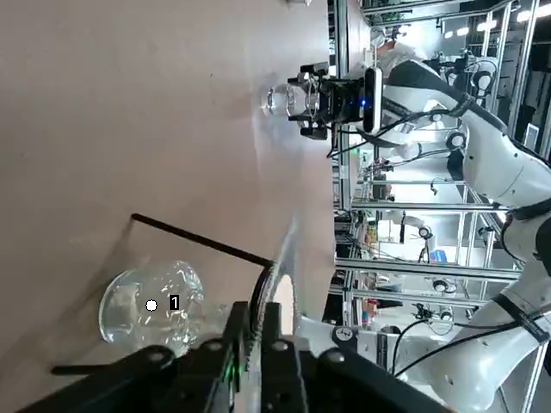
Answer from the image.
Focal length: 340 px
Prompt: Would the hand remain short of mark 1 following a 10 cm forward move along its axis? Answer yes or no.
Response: no

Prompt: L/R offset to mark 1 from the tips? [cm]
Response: left by 8.3 cm

